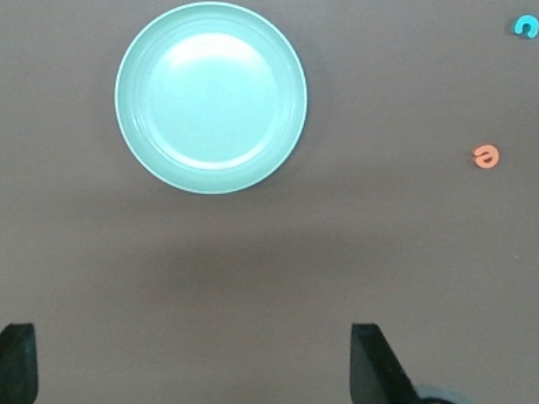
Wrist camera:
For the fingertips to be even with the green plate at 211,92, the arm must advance 41 cm.
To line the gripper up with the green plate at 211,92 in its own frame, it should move 1 cm to the left and 7 cm up.
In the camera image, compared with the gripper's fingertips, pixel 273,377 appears lower.
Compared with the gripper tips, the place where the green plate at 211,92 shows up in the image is higher.
